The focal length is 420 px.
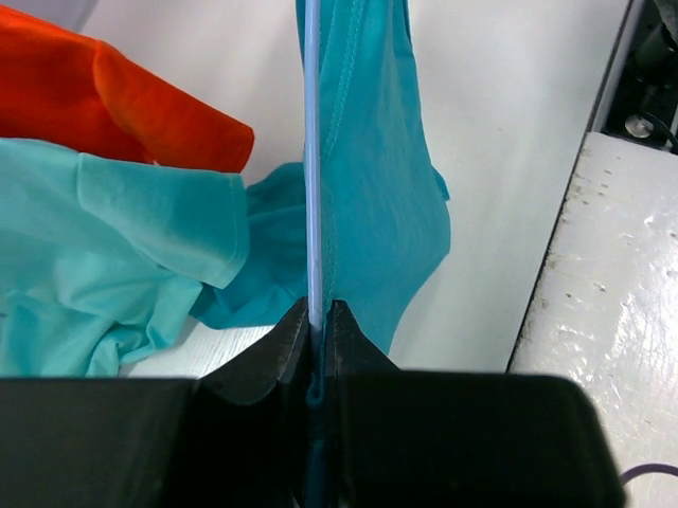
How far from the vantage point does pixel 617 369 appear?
16.94 inches

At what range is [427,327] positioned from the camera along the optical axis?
0.463 meters

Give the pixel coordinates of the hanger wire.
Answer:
[314,159]

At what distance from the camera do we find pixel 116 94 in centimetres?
27.7

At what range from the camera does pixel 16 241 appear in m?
0.377

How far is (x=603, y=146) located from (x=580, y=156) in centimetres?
2.9

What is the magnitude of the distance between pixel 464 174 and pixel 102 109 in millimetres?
377

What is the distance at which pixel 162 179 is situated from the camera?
26.9 cm

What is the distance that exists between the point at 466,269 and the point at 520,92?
0.232 metres

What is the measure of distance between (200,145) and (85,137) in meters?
0.090

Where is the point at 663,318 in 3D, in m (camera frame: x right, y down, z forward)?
(0.349, 0.061, 0.434)

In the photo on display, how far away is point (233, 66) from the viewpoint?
1.823 feet

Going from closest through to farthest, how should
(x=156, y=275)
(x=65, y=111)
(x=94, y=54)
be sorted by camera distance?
(x=94, y=54) → (x=65, y=111) → (x=156, y=275)

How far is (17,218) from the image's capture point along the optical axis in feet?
0.988

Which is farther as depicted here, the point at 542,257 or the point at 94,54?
the point at 542,257

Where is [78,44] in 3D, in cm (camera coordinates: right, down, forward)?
(-15.4, -13.0, 24.6)

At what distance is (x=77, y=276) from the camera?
425mm

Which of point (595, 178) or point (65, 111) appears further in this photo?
point (595, 178)
